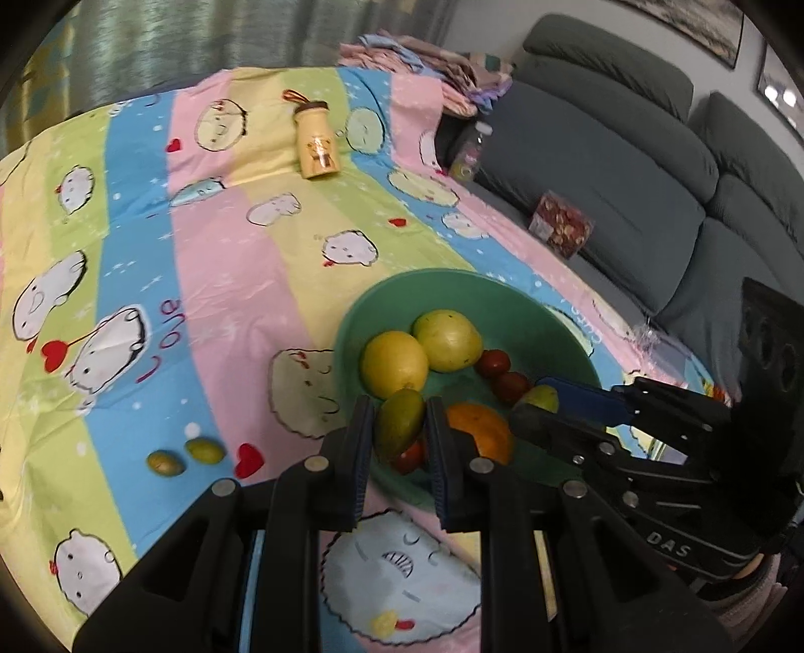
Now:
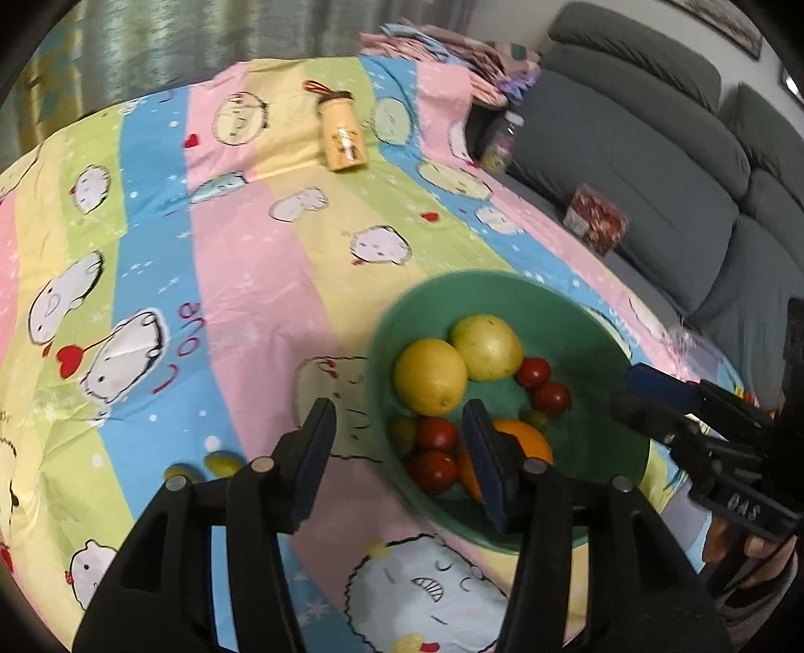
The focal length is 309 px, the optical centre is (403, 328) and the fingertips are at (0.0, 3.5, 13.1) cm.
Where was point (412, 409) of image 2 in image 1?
[377, 396]
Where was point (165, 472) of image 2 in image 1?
[148, 458]
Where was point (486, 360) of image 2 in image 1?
[447, 351]
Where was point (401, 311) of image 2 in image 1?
[368, 307]
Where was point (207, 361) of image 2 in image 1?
[188, 352]
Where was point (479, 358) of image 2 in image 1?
[440, 349]
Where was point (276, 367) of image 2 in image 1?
[252, 358]
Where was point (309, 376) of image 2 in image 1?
[282, 366]
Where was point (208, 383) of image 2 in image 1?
[189, 373]
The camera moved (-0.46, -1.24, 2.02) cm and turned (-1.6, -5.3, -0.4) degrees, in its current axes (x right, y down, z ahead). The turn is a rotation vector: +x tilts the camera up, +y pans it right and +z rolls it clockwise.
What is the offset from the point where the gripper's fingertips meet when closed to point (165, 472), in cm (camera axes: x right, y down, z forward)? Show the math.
In image 1: (148, 458)
Lens distortion: too large to triangulate
Depth ≈ 15.6 cm
Right of the camera ≈ -17.3 cm
Down from the camera ≈ 10.4 cm
From the fingertips = (right, down, depth) - fingertips = (-17.3, 10.4, 15.6) - (0.0, 3.5, 13.1) = (-17.3, 6.9, 2.5) cm
Between the fingers? no
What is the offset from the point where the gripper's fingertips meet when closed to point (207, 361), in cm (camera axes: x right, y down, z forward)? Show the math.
In image 1: (188, 352)
Lens distortion: too large to triangulate
Depth ≈ 20.0 cm
Right of the camera ≈ -14.9 cm
Down from the camera ≈ 2.5 cm
From the fingertips = (right, down, depth) - fingertips = (-14.9, 2.5, 20.0) - (0.0, 3.5, 13.1) = (-14.9, -1.0, 6.9) cm
Between the fingers? no
